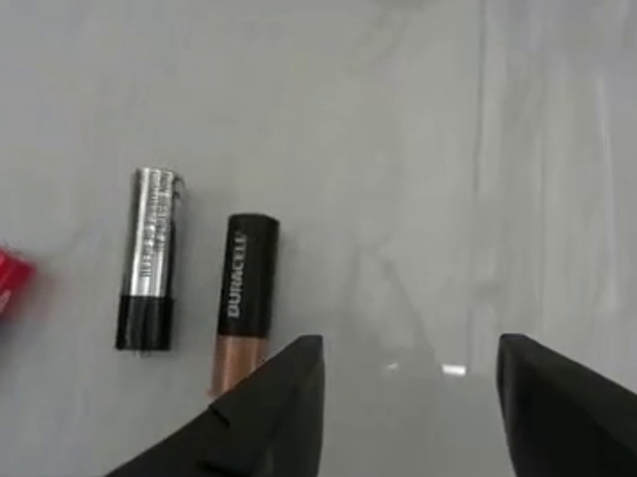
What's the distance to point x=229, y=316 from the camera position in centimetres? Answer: 15.0
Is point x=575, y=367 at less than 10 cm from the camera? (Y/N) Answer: Y
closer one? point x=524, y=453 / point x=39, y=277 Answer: point x=524, y=453
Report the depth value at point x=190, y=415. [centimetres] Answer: 15.6
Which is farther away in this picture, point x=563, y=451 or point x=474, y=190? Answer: point x=474, y=190
